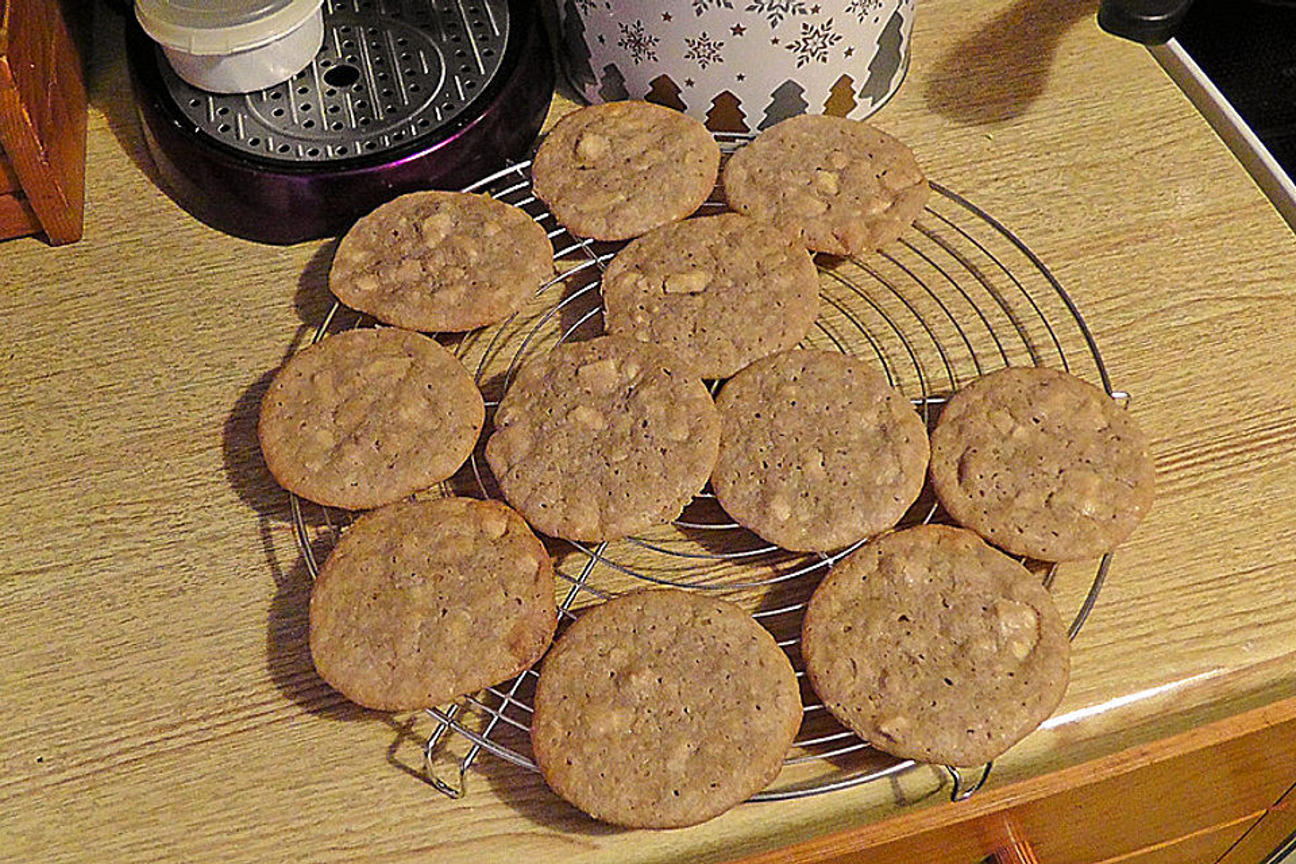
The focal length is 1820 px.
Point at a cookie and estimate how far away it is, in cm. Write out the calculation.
Pixel: (936, 647)
Edge pixels: (806, 609), (1065, 685)
Apparent span = √((1065 − 806)² + (685 − 609)²) = 270 px
Actual span ≈ 9.2 cm
Distance from the camera = focal length × actual span / apparent span = 1820 × 9.2 / 270 = 62.0 cm
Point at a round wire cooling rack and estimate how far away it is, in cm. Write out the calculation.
Pixel: (872, 317)
Edge pixels: (434, 709), (1055, 284)
Apparent span = √((1055 − 434)² + (709 − 284)²) = 753 px
Actual span ≈ 29.2 cm
Distance from the camera = focal length × actual span / apparent span = 1820 × 29.2 / 753 = 70.6 cm
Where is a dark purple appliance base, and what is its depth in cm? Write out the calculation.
Pixel: (338, 182)
Edge pixels: (164, 178), (540, 122)
Apparent span = √((540 − 164)² + (178 − 122)²) = 380 px
Actual span ≈ 15.4 cm
Distance from the camera = focal length × actual span / apparent span = 1820 × 15.4 / 380 = 73.8 cm
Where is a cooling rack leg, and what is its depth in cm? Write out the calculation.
Pixel: (432, 756)
Edge pixels: (446, 712), (447, 797)
Apparent span = √((447 − 446)² + (797 − 712)²) = 85 px
Actual span ≈ 2.9 cm
Distance from the camera = focal length × actual span / apparent span = 1820 × 2.9 / 85 = 62.1 cm
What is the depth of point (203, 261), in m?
0.750
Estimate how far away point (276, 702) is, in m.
0.640
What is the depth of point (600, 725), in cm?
61.1
